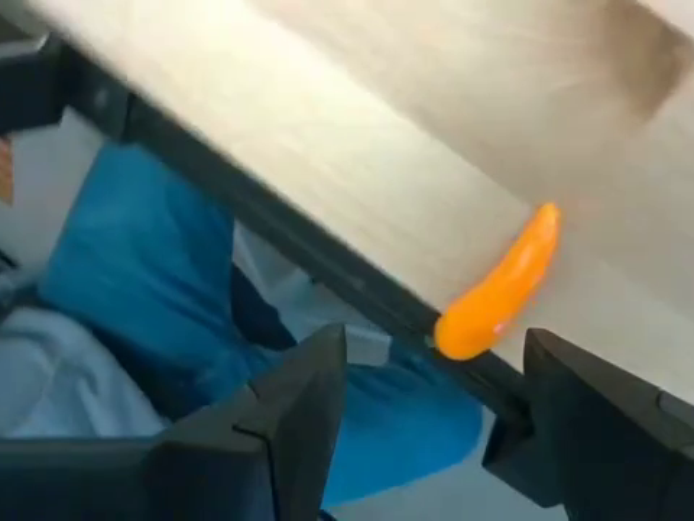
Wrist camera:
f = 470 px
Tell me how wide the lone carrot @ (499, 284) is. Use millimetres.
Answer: Approx. 14 mm
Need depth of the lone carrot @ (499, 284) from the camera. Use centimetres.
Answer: Approx. 12.6 cm
